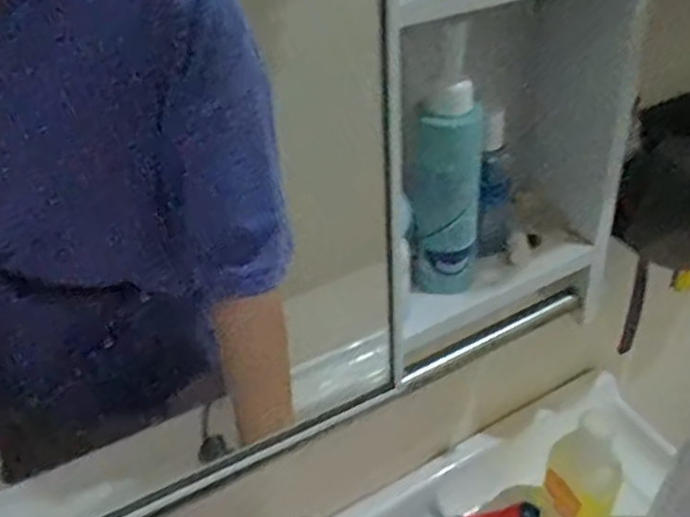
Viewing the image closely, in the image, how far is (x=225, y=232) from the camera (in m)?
0.757

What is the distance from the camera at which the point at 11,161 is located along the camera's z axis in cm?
77.7

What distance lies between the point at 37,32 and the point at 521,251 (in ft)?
1.656

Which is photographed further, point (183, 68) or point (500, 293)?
point (183, 68)

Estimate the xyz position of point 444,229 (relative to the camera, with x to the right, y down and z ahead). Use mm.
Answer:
(65, -19, 485)

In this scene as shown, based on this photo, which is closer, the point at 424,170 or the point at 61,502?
the point at 424,170

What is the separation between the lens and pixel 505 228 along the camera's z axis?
52.8cm

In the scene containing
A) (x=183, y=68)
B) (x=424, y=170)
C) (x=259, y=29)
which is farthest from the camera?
(x=259, y=29)

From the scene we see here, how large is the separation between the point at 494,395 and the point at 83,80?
0.508 m

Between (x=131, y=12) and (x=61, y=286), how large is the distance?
29.5 centimetres

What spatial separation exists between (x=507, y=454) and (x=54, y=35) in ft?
1.963

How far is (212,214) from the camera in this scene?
0.757m

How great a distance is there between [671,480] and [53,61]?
2.334 ft

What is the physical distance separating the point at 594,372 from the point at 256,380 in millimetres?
353

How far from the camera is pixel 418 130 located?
453mm

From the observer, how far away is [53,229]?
797 mm

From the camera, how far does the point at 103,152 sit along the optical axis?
2.506 ft

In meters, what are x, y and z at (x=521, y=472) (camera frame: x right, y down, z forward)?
(0.178, 0.216, 0.744)

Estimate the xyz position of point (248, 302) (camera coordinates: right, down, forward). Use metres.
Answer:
(-0.092, 0.043, 0.728)

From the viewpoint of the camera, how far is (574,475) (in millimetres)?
667

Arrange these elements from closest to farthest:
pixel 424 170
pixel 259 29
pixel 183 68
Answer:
1. pixel 424 170
2. pixel 183 68
3. pixel 259 29

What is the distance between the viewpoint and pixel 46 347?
83.1 centimetres

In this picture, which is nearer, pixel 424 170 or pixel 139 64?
pixel 424 170
